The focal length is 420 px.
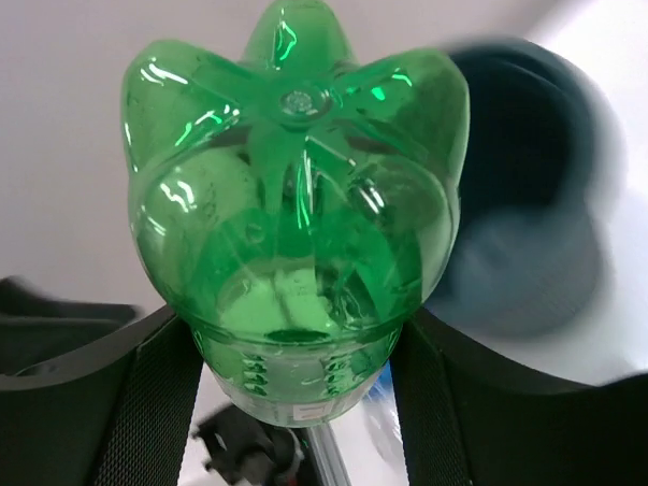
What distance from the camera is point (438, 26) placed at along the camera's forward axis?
1.815 feet

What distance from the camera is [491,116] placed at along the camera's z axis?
378 millimetres

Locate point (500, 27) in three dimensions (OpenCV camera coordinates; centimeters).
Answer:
(24.4, -29.9, 58.4)

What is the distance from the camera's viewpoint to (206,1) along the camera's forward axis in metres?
0.444

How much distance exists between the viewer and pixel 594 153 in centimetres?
27.4

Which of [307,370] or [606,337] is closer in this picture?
[307,370]

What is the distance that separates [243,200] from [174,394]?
0.058 meters

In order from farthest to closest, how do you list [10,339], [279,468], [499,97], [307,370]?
[279,468] → [499,97] → [10,339] → [307,370]

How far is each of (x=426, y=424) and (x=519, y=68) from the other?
0.308 metres

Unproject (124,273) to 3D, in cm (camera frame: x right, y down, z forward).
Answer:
(-30.5, 4.7, 63.4)

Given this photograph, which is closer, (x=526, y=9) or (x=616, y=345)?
(x=616, y=345)

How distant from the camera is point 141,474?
0.279 feet

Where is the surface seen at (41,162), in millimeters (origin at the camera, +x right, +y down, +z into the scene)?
(-325, -92, 475)

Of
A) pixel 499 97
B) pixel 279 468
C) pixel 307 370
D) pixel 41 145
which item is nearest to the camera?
pixel 307 370

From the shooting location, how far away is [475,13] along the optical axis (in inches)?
21.91

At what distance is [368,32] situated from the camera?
529 millimetres

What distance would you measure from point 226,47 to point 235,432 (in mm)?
454

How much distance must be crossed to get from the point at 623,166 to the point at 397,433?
403mm

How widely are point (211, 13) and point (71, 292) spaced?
1.459 ft

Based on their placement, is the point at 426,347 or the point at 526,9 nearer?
the point at 426,347

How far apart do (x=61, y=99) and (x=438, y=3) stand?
0.459 m

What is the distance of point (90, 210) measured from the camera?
0.538 m

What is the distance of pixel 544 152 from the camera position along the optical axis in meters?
0.371
